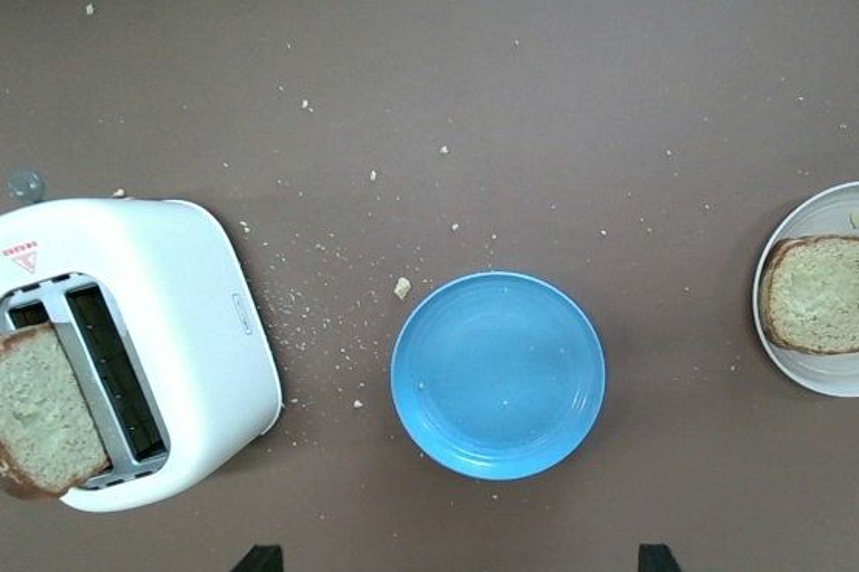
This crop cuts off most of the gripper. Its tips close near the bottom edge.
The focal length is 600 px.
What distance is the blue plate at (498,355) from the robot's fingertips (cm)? 40.6
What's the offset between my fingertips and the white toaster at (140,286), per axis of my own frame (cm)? 23.6 to the left, 7.1 up and 24.9 forward
